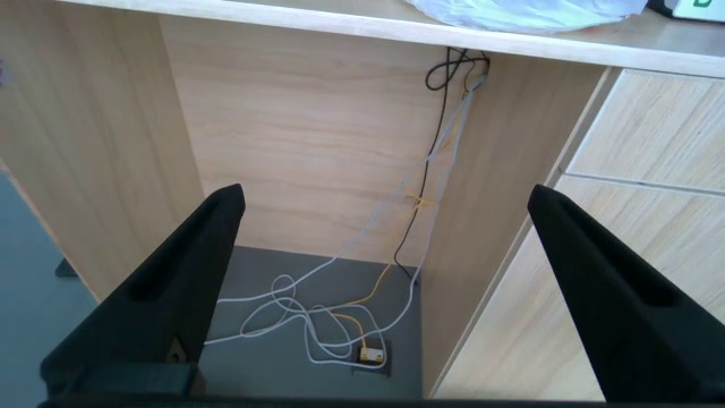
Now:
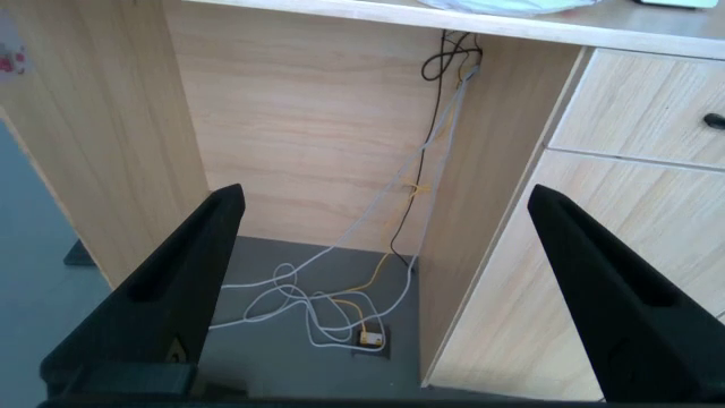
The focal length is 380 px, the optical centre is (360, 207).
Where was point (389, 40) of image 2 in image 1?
[392, 48]
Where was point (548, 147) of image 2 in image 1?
[566, 173]
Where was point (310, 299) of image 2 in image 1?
[309, 313]
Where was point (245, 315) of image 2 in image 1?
[241, 330]
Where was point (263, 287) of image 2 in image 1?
[260, 300]
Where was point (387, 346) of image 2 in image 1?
[388, 363]
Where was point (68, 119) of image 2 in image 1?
[53, 134]
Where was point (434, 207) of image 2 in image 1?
[437, 220]
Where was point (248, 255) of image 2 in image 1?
[246, 266]
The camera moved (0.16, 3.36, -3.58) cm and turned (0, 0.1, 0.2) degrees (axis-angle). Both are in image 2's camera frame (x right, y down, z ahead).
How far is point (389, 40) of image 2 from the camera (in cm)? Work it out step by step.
Match in image 1: (392, 48)
Lens distortion: small
With the camera's turn undone = (392, 48) rotated by (0, -0.1, -0.2) degrees = (391, 48)
Parallax in y = 48 - 40 = 8 px, too small to triangulate
Estimated depth ≈ 86.5 cm
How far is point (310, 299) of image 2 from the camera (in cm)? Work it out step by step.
Match in image 1: (309, 313)
Lens distortion: small
With the camera's turn undone = (309, 313) rotated by (0, -0.1, -0.2) degrees = (309, 313)
Parallax in y = 313 - 299 = 14 px
Pixels from centre = 313 - 207 = 106 px
Depth = (focal length * move down - pixels from centre * move ahead) / parallax = (380 * 3.36 - 106 * (-3.58)) / 14 = (1276.8 - (-379.48)) / 14 = 1656.28 / 14 = 118.3 cm
